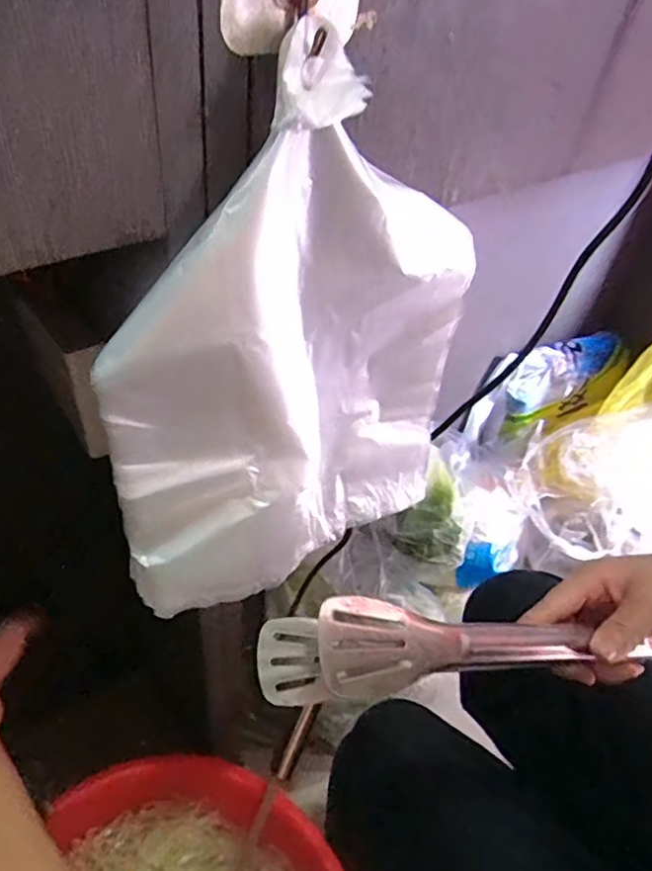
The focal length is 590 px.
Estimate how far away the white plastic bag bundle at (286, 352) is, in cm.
27.9
